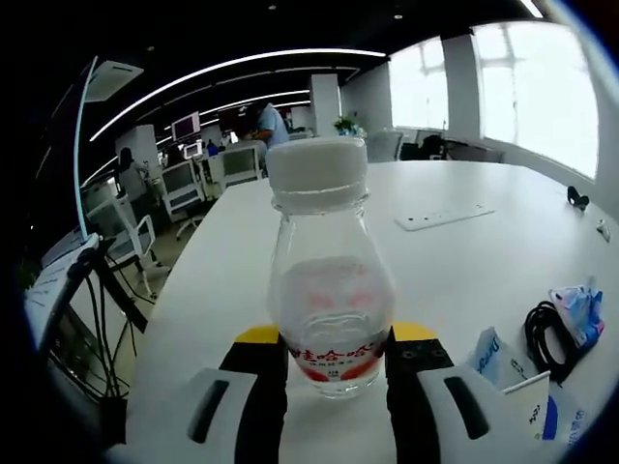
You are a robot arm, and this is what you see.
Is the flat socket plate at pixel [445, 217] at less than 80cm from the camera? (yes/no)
yes
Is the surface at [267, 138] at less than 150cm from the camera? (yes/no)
no
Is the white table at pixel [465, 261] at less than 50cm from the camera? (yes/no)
yes
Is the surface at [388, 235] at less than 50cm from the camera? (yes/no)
yes
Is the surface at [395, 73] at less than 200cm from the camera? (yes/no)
no
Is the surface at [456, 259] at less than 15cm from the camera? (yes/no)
no
